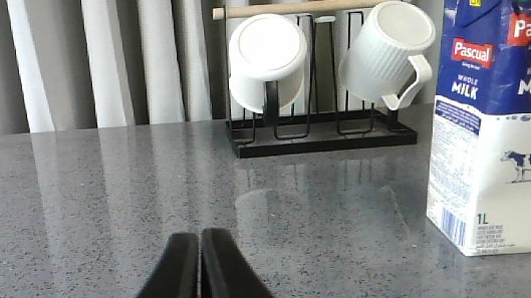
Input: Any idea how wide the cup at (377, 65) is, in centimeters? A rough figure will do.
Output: 9 centimeters
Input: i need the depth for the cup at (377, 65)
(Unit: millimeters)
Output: 556 millimeters
